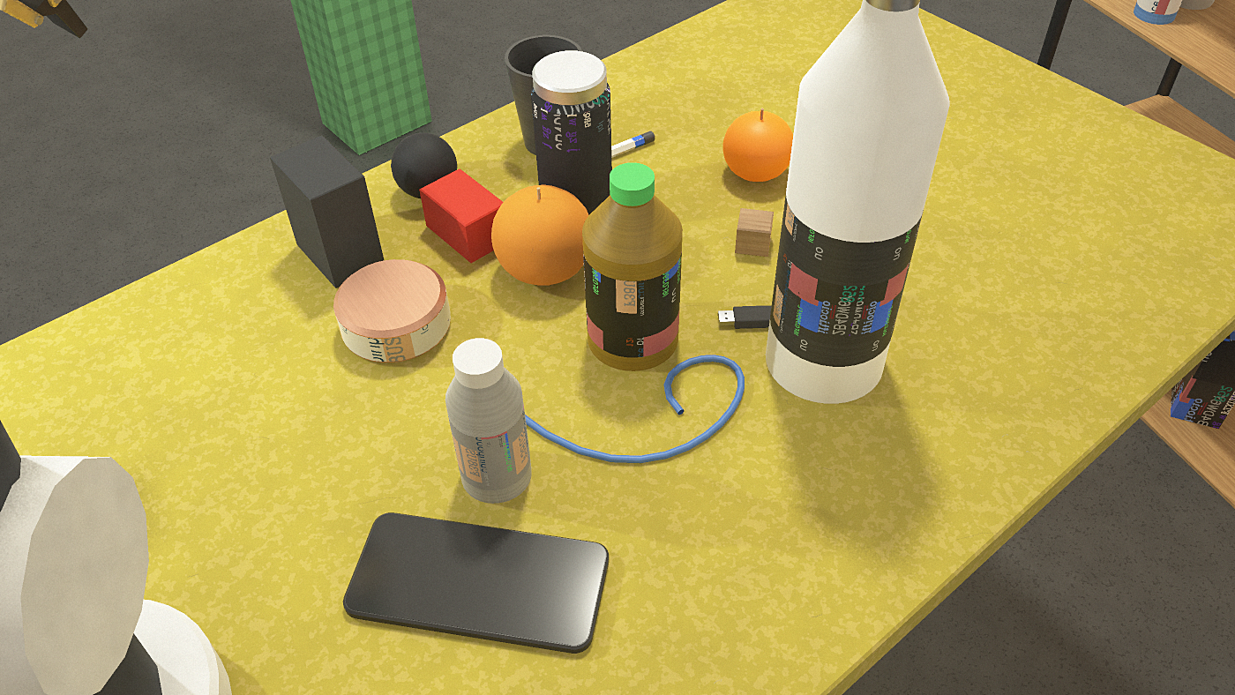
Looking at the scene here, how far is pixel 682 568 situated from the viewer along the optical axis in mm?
683

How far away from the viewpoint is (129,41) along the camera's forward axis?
2526mm

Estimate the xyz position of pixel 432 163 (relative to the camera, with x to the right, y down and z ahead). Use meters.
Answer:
(-0.156, -0.155, 0.901)

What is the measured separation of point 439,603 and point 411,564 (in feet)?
0.114

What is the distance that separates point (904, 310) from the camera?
2.747 feet

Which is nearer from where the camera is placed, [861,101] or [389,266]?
[861,101]

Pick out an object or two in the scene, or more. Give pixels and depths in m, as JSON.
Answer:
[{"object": "jar", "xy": [572, 125], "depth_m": 0.822}, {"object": "ball", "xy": [422, 161], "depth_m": 0.899}]

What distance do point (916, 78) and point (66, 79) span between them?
2.352 metres

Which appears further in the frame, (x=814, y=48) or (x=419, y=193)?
(x=814, y=48)

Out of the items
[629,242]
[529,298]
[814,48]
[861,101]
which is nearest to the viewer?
[861,101]

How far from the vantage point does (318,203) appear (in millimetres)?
803

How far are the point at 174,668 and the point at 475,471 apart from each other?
20.9 centimetres

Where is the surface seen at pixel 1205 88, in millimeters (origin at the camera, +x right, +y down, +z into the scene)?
(1282, -564, 2328)

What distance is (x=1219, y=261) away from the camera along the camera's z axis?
2.856 ft

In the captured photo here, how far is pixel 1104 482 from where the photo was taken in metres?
1.622

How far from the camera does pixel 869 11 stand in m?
0.585

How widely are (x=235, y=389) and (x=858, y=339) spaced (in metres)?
0.454

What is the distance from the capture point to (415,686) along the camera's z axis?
63.1 cm
